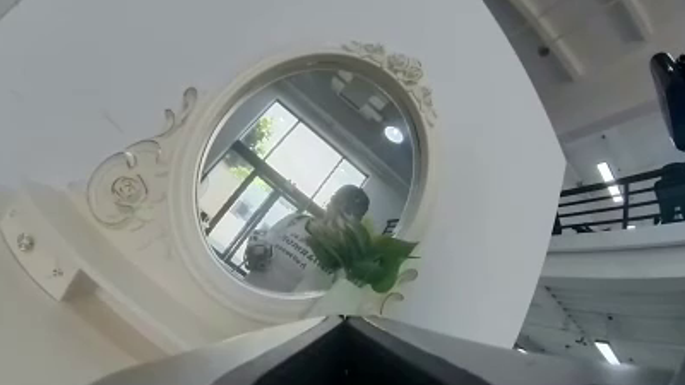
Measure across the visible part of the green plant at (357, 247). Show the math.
True size ≈ 9.1 cm
Opposite edges: (347, 277), (366, 226)
Size in pixels = √((366 − 347)² + (277 − 226)²) = 54 px
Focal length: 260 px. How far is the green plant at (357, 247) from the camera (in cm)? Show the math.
Distance from the camera = focal length × true size ÷ size in pixels = 260 × 9.1 ÷ 54 = 43.8 cm
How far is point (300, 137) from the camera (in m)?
0.552
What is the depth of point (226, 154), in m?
0.487
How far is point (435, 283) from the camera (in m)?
0.593
